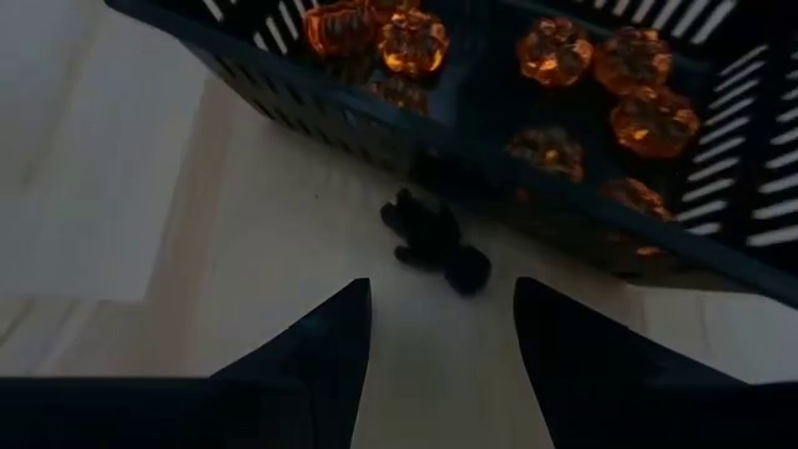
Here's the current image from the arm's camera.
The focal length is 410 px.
the orange bead at pixel x=555, y=49 horizontal side vs hand ... right
left/right shift for the basket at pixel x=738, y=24 ... 9.2 centimetres to the right
the orange bead at pixel x=555, y=49 distance from viewpoint ... 13.2 centimetres
